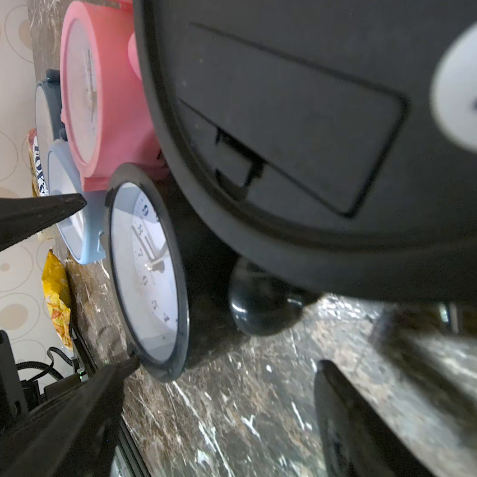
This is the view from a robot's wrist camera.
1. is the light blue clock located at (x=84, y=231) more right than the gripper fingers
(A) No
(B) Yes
(A) No
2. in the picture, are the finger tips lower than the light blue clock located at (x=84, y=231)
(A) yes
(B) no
(A) yes
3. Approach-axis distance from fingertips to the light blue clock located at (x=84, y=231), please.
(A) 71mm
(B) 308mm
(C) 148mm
(C) 148mm
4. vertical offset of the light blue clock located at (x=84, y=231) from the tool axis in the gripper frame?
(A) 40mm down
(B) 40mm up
(A) 40mm down
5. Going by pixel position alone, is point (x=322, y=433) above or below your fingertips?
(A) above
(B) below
(B) below
